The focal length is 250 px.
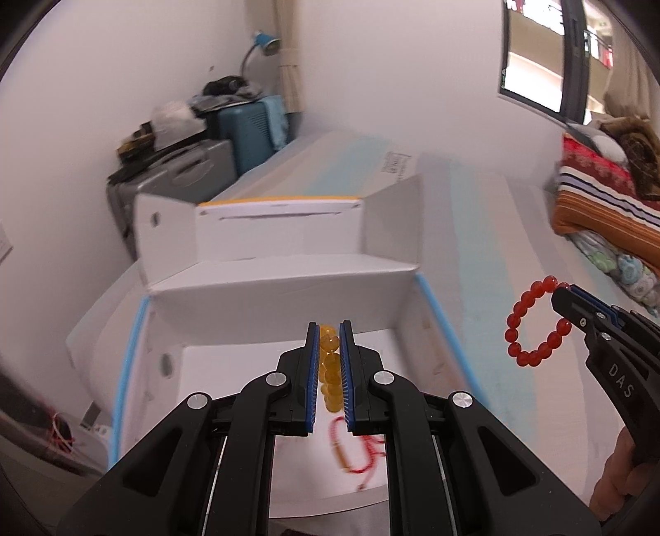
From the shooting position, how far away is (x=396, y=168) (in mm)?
905

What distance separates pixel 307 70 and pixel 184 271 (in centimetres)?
117.7

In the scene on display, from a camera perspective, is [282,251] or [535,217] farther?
[535,217]

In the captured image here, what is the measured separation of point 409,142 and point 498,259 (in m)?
0.795

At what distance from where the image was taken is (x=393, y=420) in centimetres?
5.8

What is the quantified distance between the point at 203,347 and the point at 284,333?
0.126m

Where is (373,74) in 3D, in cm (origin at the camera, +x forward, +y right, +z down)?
(90.8, 20.8, -91.8)

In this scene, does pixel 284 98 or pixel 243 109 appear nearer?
pixel 243 109

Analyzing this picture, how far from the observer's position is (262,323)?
0.316 metres

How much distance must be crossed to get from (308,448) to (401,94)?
4.233 ft

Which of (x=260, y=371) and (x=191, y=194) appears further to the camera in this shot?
(x=191, y=194)

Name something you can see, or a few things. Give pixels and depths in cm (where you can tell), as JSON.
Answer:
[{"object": "open white box", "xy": [285, 284], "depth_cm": 27.9}, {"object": "red bead bracelet", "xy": [536, 326]}]

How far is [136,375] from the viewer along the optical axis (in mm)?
185

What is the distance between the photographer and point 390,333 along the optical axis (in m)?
0.368

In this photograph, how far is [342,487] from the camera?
20.5 cm

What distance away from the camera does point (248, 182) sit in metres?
0.782

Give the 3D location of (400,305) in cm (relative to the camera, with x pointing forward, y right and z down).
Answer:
(33.9, 9.9, 4.6)

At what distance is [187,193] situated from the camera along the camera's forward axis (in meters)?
0.680
